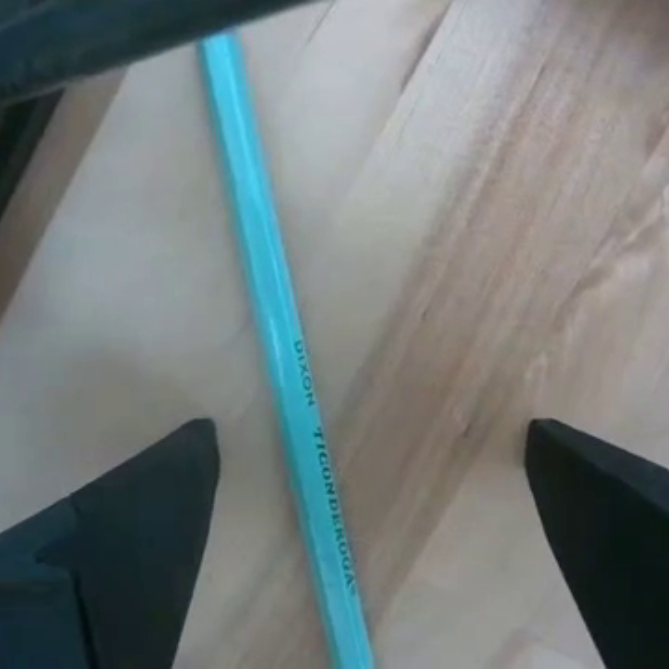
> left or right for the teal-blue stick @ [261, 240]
left
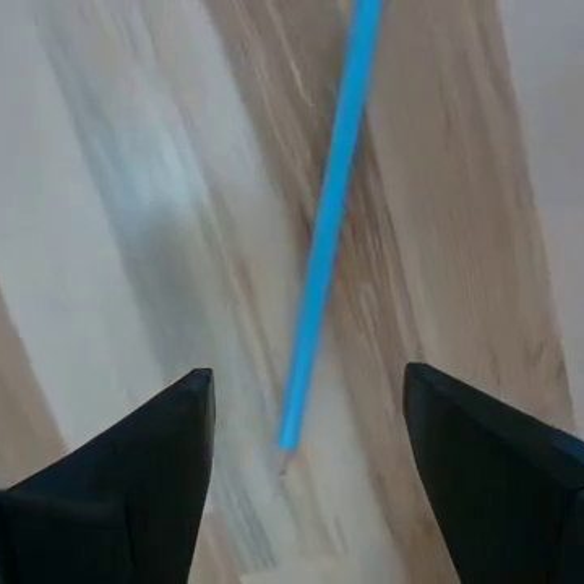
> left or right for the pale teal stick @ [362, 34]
right
